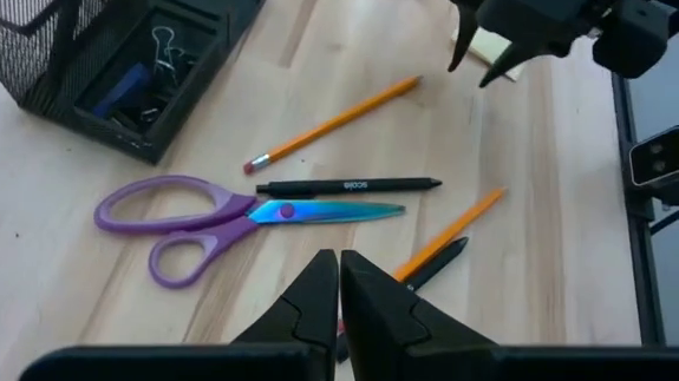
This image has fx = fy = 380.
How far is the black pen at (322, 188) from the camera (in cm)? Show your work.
Physical size ≈ 14.3 cm
Opposite edges: (256, 190), (439, 185)
Size in the image = √((439 - 256)² + (190 - 185)²) = 183 px
Distance from the camera = focal length · physical size / size in the image = 380 · 14.3 / 183 = 29.7 cm
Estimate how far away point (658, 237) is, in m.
0.33
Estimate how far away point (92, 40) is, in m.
0.25
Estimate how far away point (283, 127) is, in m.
0.30
